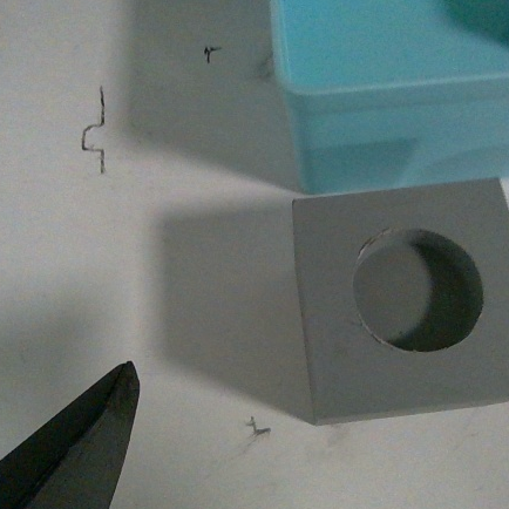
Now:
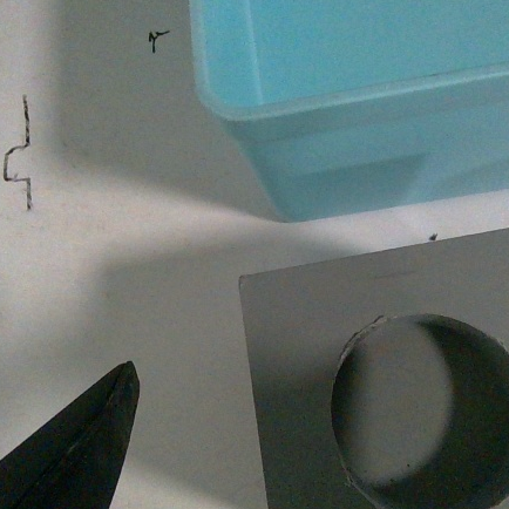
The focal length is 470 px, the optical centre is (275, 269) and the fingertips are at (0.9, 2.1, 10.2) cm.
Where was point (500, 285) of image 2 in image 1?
[465, 214]
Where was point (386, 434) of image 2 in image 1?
[386, 309]
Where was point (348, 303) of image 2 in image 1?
[366, 220]
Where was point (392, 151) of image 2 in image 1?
[396, 133]
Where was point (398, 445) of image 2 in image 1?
[394, 316]
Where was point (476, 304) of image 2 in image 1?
[449, 225]
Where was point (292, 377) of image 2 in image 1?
[327, 261]
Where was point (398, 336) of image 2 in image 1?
[396, 250]
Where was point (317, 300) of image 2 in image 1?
[345, 217]
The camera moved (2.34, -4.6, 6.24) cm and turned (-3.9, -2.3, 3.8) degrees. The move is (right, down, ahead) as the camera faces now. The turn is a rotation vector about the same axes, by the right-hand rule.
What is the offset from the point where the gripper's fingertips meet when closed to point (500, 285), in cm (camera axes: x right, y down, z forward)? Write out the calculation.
In image 1: (465, 214)
Lens distortion: small
With the camera's turn undone = (465, 214) rotated by (3.9, 2.3, -3.8) degrees = (484, 166)
Disparity in y = 166 - 285 = -119 px
Pixels from centre = 166 - 269 = -103 px
Depth = (focal length * move down - pixels from centre * move ahead) / disparity = (470 * (-4.6) - (-103) * 6.24) / (-119) = (-2162 - (-642.72)) / (-119) = -1519.28 / (-119) = 12.8 cm
Right of the camera = (x - centre x) * depth / focal length = (500 - 275) * 12.8 / 470 = 6.1 cm
Down from the camera = (y - centre y) * depth / focal length = (285 - 269) * 12.8 / 470 = 0.4 cm
Offset = (right, down, depth) - fingertips = (6.1, 0.4, 12.8) - (0.9, 2.1, 10.2) = (5.2, -1.7, 2.6) cm
Between the fingers? no
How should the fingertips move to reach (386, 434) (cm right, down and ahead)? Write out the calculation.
In image 1: (386, 309)
Lens distortion: small
With the camera's turn undone = (386, 309) rotated by (3.9, 2.3, -3.8) degrees = (407, 269)
Disparity in y = 269 - 434 = -165 px
Pixels from centre = 269 - 269 = 0 px
Depth = (focal length * move down - pixels from centre * move ahead) / disparity = (470 * (-4.6) - 0 * 6.24) / (-165) = (-2162 - 0) / (-165) = -2162 / (-165) = 13.1 cm
Right of the camera = (x - centre x) * depth / focal length = (386 - 275) * 13.1 / 470 = 3.1 cm
Down from the camera = (y - centre y) * depth / focal length = (434 - 269) * 13.1 / 470 = 4.6 cm
Offset = (right, down, depth) - fingertips = (3.1, 4.6, 13.1) - (0.9, 2.1, 10.2) = (2.2, 2.5, 2.9) cm
Between the fingers? no
